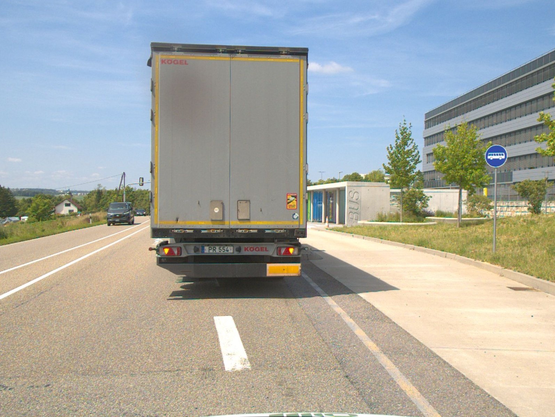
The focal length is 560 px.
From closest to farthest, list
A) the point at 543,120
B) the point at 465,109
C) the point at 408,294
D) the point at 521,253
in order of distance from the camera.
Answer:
1. the point at 408,294
2. the point at 521,253
3. the point at 543,120
4. the point at 465,109

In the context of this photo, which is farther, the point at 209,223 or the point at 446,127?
the point at 446,127

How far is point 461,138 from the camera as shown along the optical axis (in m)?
26.1

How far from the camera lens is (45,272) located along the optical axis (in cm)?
1299

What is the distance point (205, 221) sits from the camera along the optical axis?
29.3ft

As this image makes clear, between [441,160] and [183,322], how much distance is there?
69.8 feet

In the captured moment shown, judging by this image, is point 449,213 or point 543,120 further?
point 449,213

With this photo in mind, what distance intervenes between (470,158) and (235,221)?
1912 cm

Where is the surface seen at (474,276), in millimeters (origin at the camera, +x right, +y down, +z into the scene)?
(4382, 1445, 12439)

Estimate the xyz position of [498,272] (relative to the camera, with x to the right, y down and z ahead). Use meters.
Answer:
(5.24, 1.44, 13.22)

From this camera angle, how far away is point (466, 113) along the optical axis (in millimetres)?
25887

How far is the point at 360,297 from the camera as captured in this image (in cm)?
924

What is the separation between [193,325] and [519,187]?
3298 cm

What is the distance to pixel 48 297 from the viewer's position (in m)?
9.43

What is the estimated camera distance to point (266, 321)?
7.40 metres

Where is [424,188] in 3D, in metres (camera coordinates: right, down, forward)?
(14.91, -1.88, 56.57)

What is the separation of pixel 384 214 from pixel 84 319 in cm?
3480

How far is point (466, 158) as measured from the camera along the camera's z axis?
1018 inches

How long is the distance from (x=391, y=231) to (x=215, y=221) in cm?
1944

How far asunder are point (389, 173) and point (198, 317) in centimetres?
2743

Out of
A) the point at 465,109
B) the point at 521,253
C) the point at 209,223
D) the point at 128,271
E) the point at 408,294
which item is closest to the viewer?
the point at 209,223

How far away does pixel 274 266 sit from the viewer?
9.11m

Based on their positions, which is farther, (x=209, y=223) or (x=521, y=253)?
(x=521, y=253)
